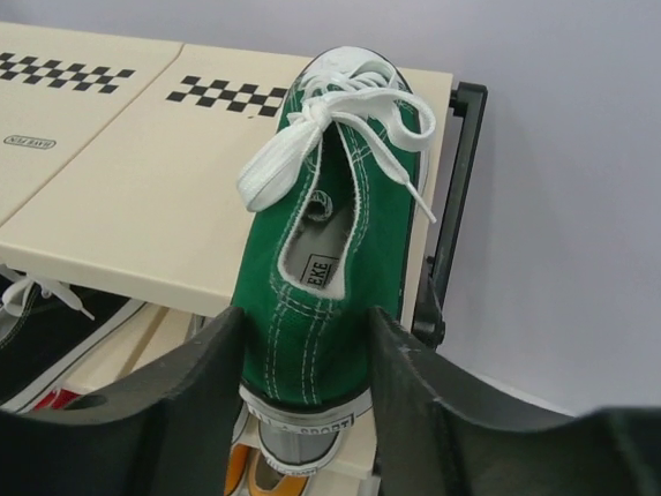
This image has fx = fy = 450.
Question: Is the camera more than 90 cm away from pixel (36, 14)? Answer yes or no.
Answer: no

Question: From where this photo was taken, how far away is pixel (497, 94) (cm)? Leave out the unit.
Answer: 38.0

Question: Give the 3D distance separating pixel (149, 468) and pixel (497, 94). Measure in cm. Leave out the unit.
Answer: 39.2

